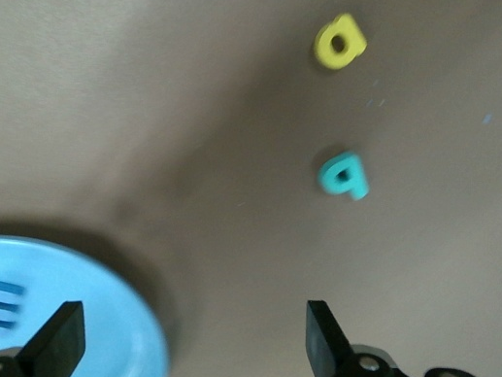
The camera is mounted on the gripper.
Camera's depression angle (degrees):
65 degrees
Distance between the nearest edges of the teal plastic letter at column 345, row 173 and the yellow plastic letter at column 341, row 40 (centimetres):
5.3 cm
